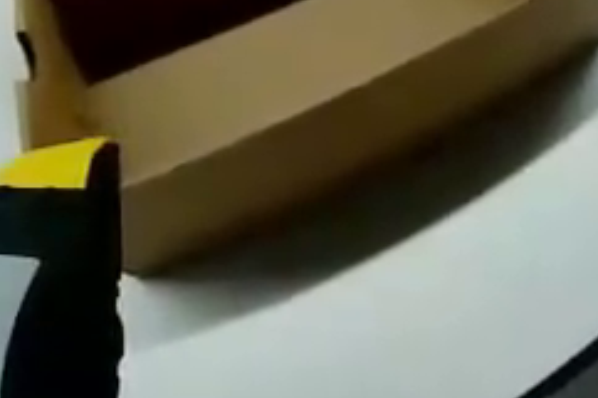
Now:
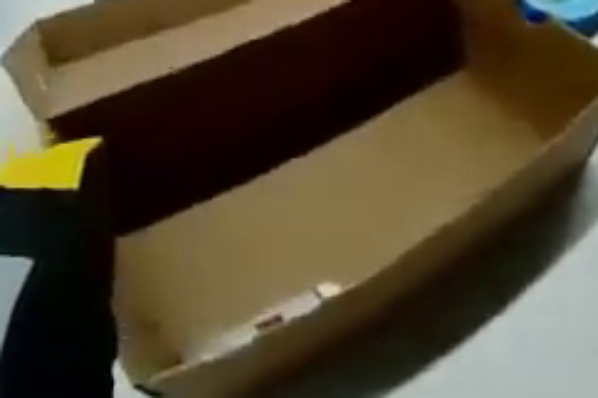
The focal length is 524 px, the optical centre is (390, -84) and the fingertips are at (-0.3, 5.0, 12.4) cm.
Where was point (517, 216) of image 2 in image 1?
[521, 79]
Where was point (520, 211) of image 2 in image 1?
[523, 73]
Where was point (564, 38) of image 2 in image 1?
out of view
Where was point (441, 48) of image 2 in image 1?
out of view
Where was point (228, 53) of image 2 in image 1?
out of view
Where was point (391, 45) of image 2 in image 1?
out of view
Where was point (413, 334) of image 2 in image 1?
[392, 203]
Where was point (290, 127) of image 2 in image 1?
out of view
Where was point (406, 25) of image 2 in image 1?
out of view
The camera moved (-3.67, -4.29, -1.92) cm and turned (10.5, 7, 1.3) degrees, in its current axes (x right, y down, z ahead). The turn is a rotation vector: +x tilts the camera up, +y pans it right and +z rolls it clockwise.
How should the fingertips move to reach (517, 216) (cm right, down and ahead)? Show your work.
In image 1: (521, 79)
Lens distortion: too large to triangulate
Estimated depth ≈ 25.0 cm
Right of the camera ≈ 7.1 cm
Down from the camera ≈ 16.6 cm
Offset = (right, down, depth) - fingertips = (7.1, 16.6, 25.0) - (-0.3, 5.0, 12.4) = (7.4, 11.6, 12.6) cm
Between the fingers? no
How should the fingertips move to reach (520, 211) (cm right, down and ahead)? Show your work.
In image 1: (523, 73)
Lens distortion: too large to triangulate
Estimated depth ≈ 24.6 cm
Right of the camera ≈ 7.1 cm
Down from the camera ≈ 16.0 cm
Offset = (right, down, depth) - fingertips = (7.1, 16.0, 24.6) - (-0.3, 5.0, 12.4) = (7.4, 11.0, 12.2) cm
Between the fingers? no
